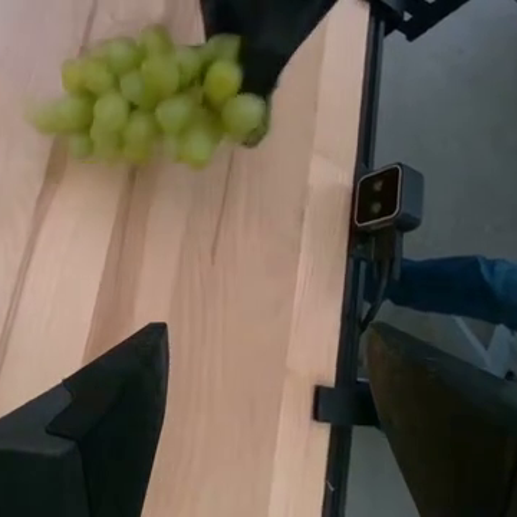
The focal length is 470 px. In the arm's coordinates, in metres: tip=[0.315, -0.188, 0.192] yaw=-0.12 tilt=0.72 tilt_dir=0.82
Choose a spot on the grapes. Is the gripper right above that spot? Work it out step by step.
Grapes: pixel (151, 104)
Spot straight below the gripper: (91, 356)
Gap right in the picture ≈ 0.011 m
Gap up in the picture ≈ 0.134 m
Picture right, in the arm's axes = (cos(yaw), sin(yaw)) = (cos(-0.12), sin(-0.12)) = (0.993, -0.120)
Picture up, in the arm's axes = (-sin(yaw), cos(yaw)) = (0.120, 0.993)
Move = gap right × picture right + gap up × picture up = 0.011 × (0.993, -0.120) + 0.134 × (0.120, 0.993) = (0.027, 0.132) m
New position = tip + move = (0.315, -0.188) + (0.027, 0.132) = (0.342, -0.056) m
Length of the move = √(0.027² + 0.132²) = 0.135 m
Lined up (within 0.02 m)? 0.135 ≥ 0.02, so no
